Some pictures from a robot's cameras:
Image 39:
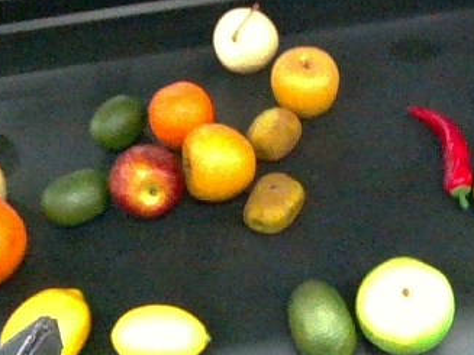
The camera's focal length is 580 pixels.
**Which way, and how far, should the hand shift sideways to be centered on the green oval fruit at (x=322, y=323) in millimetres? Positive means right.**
46

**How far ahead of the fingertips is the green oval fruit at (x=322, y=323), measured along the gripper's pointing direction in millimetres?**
301

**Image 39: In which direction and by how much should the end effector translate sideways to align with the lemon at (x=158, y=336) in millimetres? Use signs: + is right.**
-93

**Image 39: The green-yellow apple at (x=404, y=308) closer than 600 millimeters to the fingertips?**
Yep

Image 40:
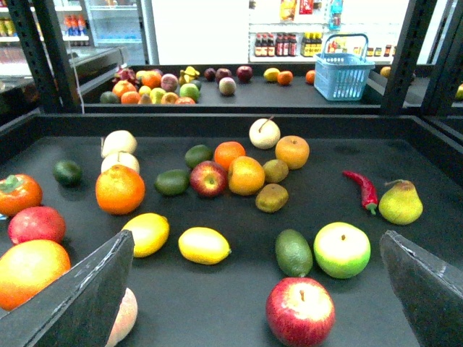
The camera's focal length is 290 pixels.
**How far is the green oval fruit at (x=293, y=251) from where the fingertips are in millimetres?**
375

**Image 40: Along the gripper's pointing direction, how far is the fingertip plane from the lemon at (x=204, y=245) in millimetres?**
275

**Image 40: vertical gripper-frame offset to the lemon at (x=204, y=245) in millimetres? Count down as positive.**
263

